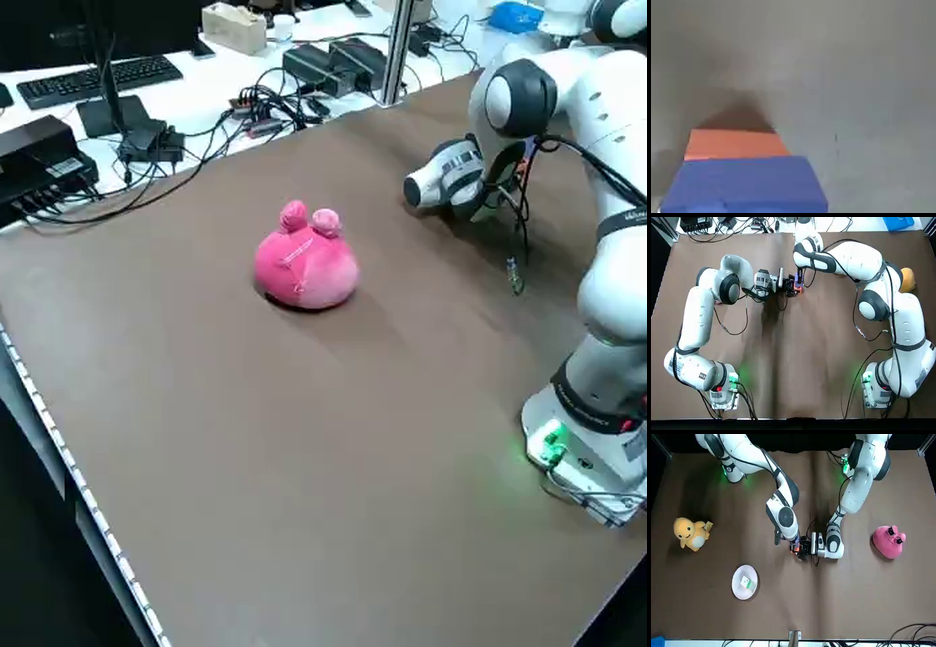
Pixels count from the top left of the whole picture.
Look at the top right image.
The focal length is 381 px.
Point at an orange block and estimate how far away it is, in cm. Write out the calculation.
Position in the image: (733, 145)
Edge pixels: (687, 144), (782, 141)
Size in pixels = √((782 − 687)² + (144 − 141)²) = 95 px
Actual size ≈ 6.2 cm
Distance = focal length × actual size ÷ size in pixels = 381 × 6.2 ÷ 95 = 24.9 cm
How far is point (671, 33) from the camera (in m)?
0.247
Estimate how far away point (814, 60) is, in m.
0.262
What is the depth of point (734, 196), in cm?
13.1
